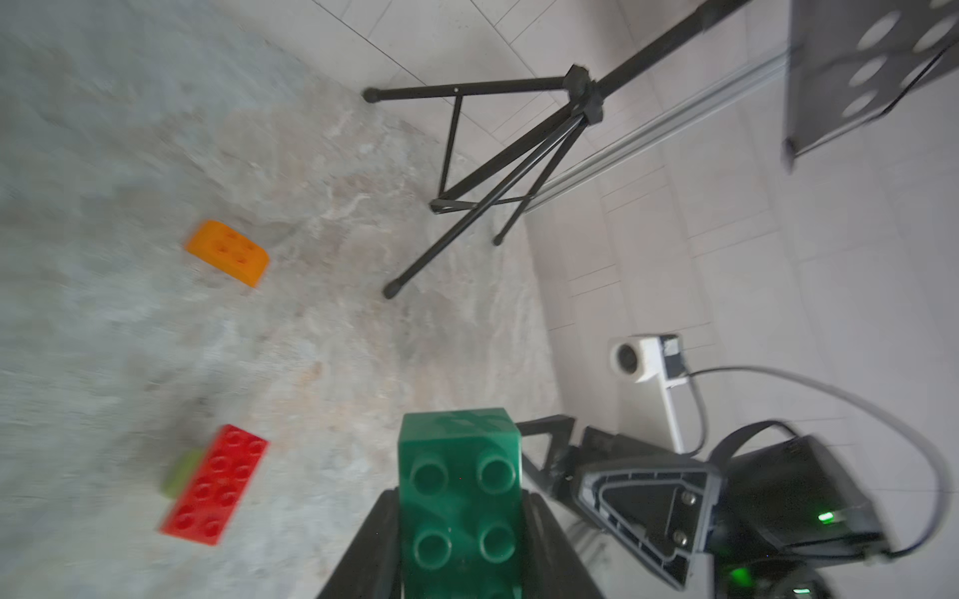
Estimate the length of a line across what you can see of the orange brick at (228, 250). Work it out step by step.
True size ≈ 3.4 cm
Opposite edges: (219, 268), (239, 233)
Apparent size = √((239 - 219)² + (268 - 233)²) = 40 px
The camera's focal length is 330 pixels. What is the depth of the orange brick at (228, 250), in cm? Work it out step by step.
Distance = focal length × true size / apparent size = 330 × 3.4 / 40 = 28.1 cm
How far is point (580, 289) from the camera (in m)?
0.748
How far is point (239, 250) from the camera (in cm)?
30.6
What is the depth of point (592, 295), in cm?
73.1
